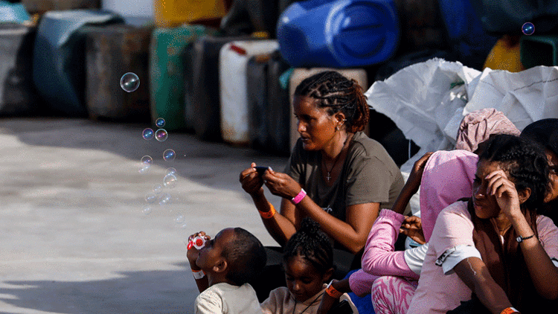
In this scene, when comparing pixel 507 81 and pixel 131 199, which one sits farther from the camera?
pixel 131 199

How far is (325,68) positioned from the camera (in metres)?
12.4

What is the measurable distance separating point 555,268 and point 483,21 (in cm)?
516

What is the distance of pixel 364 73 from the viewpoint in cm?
1225

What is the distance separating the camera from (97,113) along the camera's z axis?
1917 centimetres

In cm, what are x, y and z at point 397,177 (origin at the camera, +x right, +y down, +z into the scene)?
(45, 8, 592)

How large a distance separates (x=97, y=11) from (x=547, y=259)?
17242 millimetres

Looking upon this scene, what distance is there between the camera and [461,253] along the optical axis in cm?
382

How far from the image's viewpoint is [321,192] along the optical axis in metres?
6.00

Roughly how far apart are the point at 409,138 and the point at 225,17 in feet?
30.2

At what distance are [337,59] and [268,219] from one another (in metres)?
6.32

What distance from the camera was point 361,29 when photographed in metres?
12.0

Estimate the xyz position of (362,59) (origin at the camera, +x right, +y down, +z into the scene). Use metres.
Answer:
(0.65, -0.76, 12.19)

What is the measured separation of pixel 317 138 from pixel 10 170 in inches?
328

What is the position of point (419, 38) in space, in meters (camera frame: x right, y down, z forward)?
(1.05, -0.89, 11.73)

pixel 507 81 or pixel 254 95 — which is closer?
pixel 507 81

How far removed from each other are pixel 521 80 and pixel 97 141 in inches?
395

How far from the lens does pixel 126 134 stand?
57.3 feet

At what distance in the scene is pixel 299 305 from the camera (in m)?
5.21

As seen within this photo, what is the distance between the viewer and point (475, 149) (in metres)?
4.86

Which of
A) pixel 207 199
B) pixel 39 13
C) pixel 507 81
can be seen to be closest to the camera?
pixel 507 81

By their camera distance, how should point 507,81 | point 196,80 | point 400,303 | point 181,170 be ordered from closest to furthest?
point 400,303
point 507,81
point 181,170
point 196,80

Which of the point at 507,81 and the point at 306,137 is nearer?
the point at 306,137
